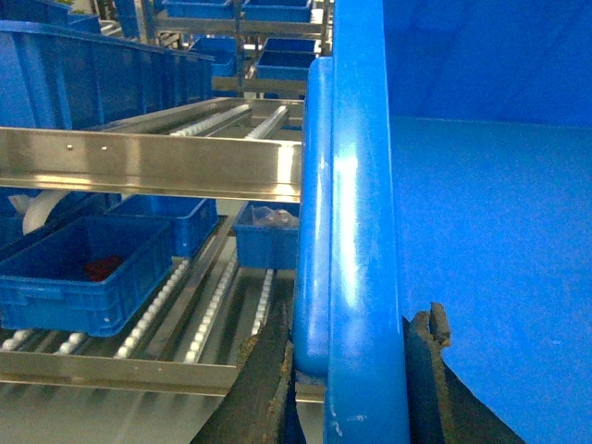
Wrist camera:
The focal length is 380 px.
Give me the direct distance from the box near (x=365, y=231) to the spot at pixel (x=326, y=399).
In the real scene, the box near (x=365, y=231) and the spot at pixel (x=326, y=399) are separated by 3.7cm, point to point.
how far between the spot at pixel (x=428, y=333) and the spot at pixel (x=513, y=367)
Taking depth into account, the spot at pixel (x=428, y=333) and the spot at pixel (x=513, y=367) are 19.6cm apart.
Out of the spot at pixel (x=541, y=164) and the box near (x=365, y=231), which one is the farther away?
Given the spot at pixel (x=541, y=164) and the box near (x=365, y=231), the farther one from the lens is the spot at pixel (x=541, y=164).
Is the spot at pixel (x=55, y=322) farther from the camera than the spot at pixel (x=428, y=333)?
yes
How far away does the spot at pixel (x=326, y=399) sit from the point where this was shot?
The range from the camera to the spot at pixel (x=326, y=399) is 7.1cm.
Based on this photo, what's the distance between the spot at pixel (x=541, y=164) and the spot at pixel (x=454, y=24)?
distance from the spot at pixel (x=541, y=164) to the spot at pixel (x=454, y=24) is roughly 14.9cm
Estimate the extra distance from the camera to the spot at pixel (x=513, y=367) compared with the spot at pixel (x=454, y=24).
Measured from the camera, the spot at pixel (x=513, y=367) sits behind the spot at pixel (x=454, y=24) by 3.5cm.
